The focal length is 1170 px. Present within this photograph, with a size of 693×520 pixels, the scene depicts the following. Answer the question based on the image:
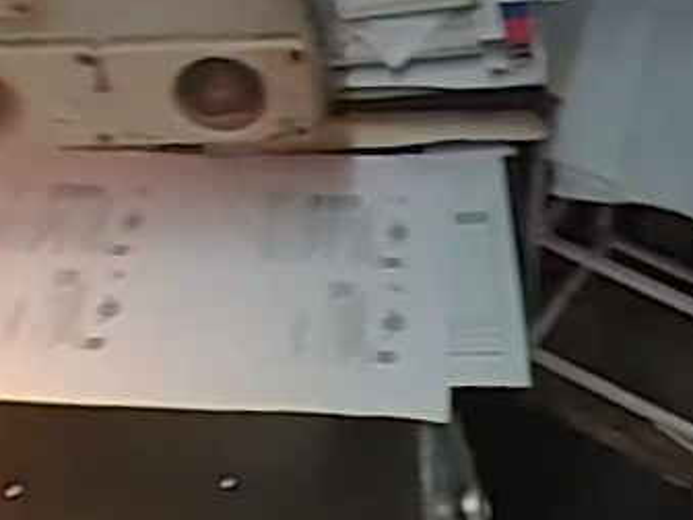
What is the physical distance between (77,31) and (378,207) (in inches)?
9.61

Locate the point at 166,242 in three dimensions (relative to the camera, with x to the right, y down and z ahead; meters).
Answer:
(-0.118, -0.011, 0.769)

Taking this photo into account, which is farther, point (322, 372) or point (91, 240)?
point (91, 240)

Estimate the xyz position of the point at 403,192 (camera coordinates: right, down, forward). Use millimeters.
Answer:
(39, -45, 791)

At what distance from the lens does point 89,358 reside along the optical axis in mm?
699

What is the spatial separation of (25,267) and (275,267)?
0.158m

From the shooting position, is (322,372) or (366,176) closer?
(322,372)

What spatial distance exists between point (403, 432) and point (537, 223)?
3.060 ft

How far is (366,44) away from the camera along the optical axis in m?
0.765

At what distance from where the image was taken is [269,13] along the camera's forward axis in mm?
614

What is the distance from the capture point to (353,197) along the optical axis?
0.787 metres

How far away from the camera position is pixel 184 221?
0.788m

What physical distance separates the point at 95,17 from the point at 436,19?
9.36 inches

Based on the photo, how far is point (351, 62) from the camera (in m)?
0.773

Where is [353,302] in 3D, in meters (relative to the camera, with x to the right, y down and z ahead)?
(0.005, 0.026, 0.727)

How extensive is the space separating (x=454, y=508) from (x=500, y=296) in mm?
133

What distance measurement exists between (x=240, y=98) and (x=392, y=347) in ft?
0.567

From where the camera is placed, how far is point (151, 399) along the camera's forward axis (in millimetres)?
678

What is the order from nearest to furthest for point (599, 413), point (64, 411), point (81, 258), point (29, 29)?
1. point (29, 29)
2. point (64, 411)
3. point (81, 258)
4. point (599, 413)

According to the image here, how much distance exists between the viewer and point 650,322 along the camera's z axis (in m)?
1.733

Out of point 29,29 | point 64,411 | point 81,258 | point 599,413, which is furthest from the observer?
point 599,413

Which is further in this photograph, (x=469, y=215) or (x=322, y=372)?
(x=469, y=215)

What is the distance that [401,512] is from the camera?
2.084 feet
